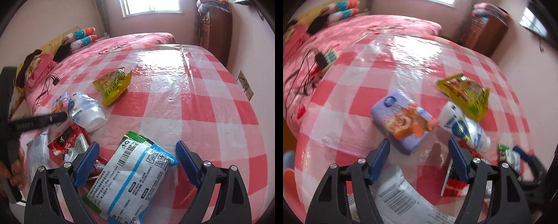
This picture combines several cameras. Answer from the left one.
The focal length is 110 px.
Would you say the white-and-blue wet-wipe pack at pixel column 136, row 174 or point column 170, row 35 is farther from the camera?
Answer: point column 170, row 35
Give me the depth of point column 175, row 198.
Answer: approximately 7.9 centimeters
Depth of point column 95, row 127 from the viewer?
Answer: approximately 14.6 centimeters
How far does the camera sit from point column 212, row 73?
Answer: approximately 19.9 centimeters
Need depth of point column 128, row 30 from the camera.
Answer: approximately 206.3 centimeters
